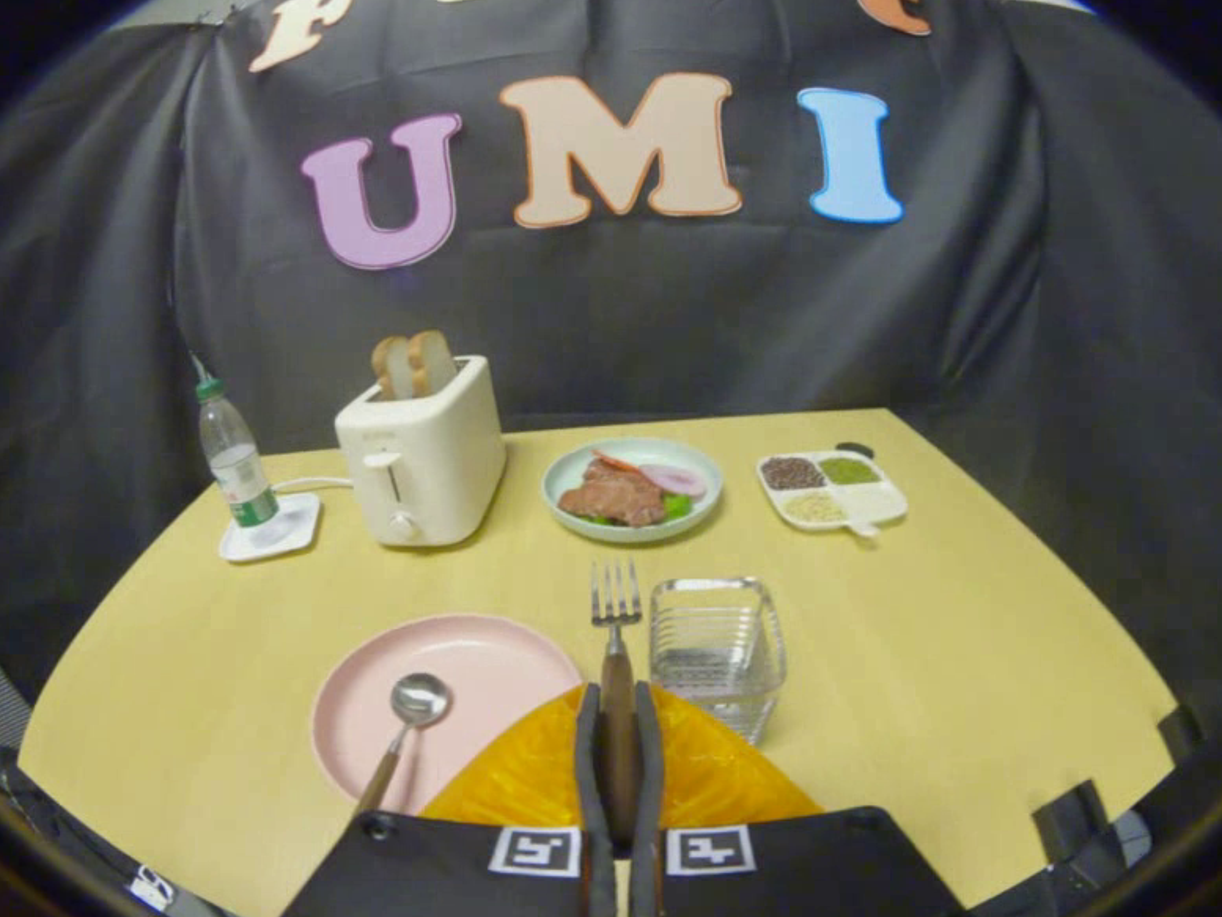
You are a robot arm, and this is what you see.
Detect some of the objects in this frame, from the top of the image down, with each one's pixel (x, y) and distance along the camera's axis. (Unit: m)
- colorful letter: [675, 125]; 0.603 m
- colorful letter: [335, 170]; 0.602 m
- colorful letter: [854, 189]; 0.652 m
- bread slice: [430, 357]; 0.524 m
- bread slice: [390, 362]; 0.513 m
- green plastic bottle: [230, 450]; 0.459 m
- white toaster: [425, 472]; 0.473 m
- light blue plate: [566, 472]; 0.637 m
- cooked meat: [629, 499]; 0.524 m
- white divided dish: [824, 507]; 0.530 m
- white coaster: [293, 527]; 0.560 m
- clear glass container: [716, 644]; 0.359 m
- pink plate: [496, 670]; 0.367 m
- silver spoon: [419, 699]; 0.330 m

